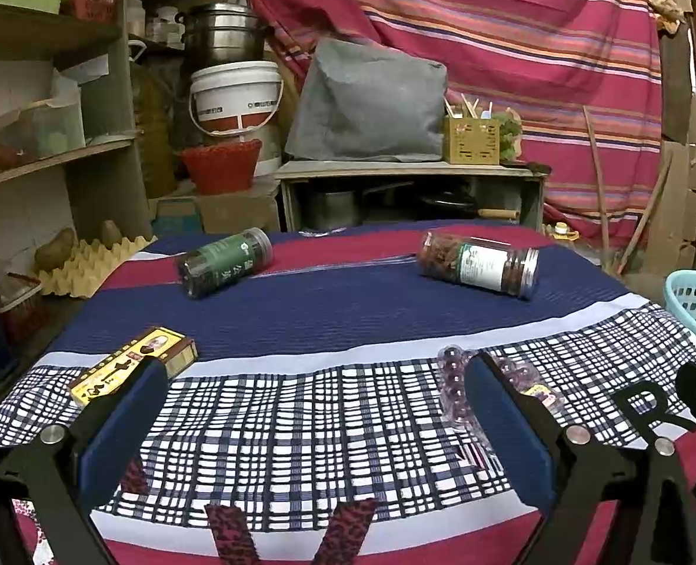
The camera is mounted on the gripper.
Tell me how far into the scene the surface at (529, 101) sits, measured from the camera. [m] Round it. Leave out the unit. 1.17
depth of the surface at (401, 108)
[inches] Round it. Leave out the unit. 36
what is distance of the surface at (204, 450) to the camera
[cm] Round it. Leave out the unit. 22
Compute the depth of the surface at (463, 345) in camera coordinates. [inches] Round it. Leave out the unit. 13
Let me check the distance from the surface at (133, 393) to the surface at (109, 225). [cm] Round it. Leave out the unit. 86
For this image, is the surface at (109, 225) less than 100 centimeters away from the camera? Yes.
